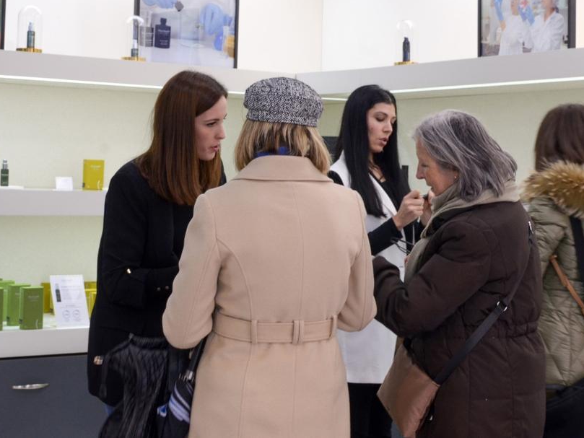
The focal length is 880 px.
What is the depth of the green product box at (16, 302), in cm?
428.5
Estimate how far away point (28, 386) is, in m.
4.133
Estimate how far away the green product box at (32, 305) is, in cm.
424.6
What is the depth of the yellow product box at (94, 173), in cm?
465.6
